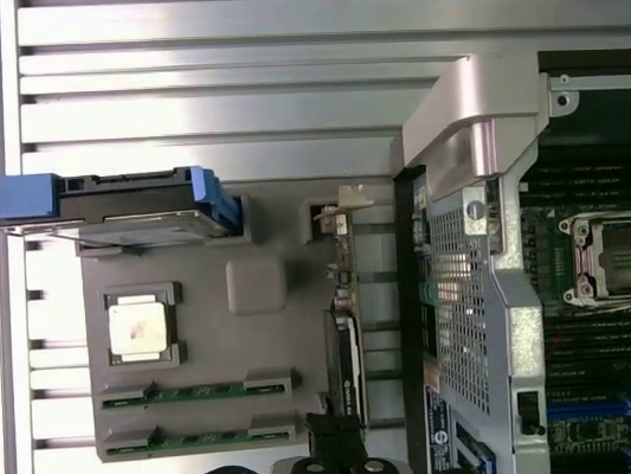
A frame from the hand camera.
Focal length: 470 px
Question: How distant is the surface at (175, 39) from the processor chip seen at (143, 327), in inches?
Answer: 9.3 inches

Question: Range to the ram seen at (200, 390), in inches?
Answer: 13.9 inches

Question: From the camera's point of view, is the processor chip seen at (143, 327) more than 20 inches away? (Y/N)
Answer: N

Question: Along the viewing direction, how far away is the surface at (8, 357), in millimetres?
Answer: 371 millimetres

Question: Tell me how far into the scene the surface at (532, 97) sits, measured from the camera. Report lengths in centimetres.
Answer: 22.0 centimetres

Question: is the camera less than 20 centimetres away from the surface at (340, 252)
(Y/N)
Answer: N

